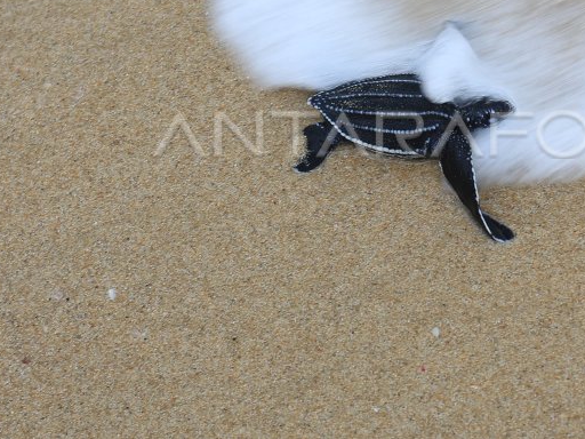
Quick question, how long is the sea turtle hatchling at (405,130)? 0.097 meters
